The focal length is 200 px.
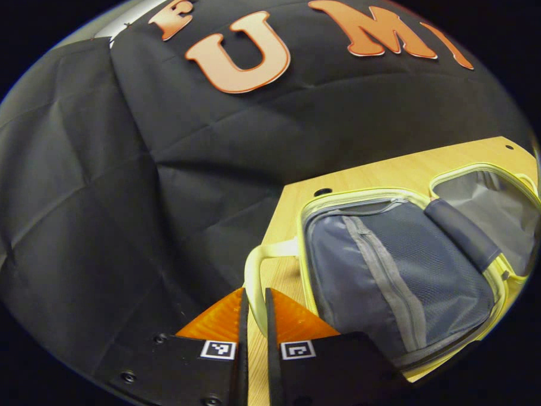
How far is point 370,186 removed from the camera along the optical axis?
482 mm

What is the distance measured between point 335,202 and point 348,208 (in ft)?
0.085

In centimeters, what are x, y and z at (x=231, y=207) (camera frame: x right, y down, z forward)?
(-15.7, 1.9, 75.2)

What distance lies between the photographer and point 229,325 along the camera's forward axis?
8.1cm

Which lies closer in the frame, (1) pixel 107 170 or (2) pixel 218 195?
(1) pixel 107 170

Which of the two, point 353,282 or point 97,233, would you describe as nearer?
point 353,282

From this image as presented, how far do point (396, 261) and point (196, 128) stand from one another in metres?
0.695

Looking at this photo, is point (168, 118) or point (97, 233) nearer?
point (97, 233)

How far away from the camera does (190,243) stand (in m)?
0.781

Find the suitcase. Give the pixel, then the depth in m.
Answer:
(395,268), 0.190 m

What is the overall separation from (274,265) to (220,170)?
0.488 m

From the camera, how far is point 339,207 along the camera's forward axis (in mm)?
284

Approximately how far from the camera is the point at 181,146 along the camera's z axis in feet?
2.093

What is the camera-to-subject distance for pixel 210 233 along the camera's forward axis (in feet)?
2.590

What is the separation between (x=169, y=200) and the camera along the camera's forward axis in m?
0.717

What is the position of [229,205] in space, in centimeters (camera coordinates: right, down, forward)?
(-16.2, 1.3, 75.0)

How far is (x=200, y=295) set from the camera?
80.1 centimetres

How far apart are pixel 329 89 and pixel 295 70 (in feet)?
0.393
